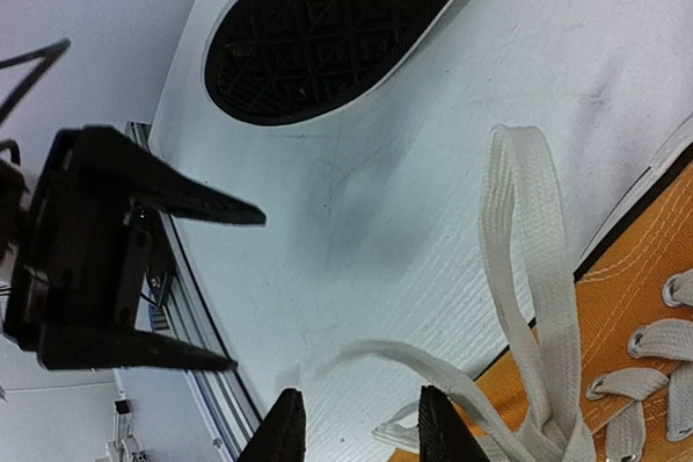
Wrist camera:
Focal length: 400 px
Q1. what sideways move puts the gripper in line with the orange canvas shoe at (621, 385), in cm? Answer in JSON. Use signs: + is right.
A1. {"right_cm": 6}

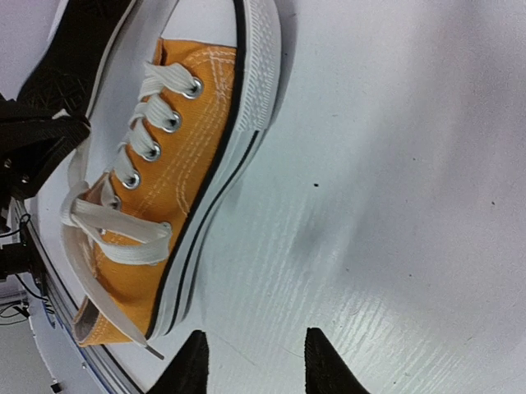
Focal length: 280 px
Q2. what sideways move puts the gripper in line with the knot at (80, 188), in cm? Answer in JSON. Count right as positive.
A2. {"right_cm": -9}

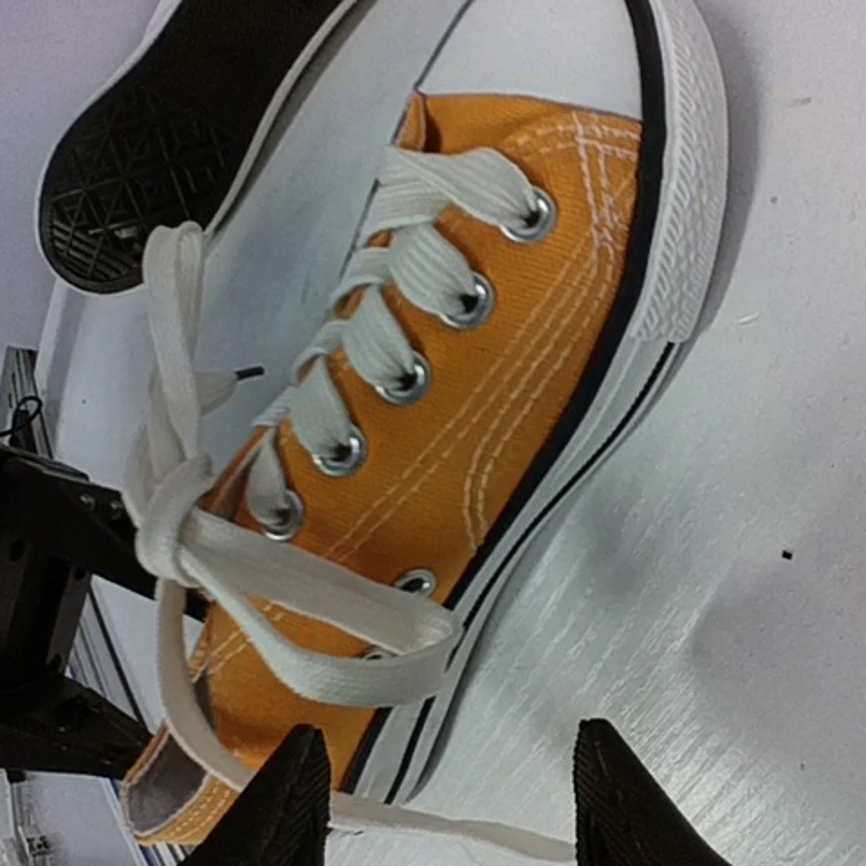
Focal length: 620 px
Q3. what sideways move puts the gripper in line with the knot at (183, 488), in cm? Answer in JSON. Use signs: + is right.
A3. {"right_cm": -5}

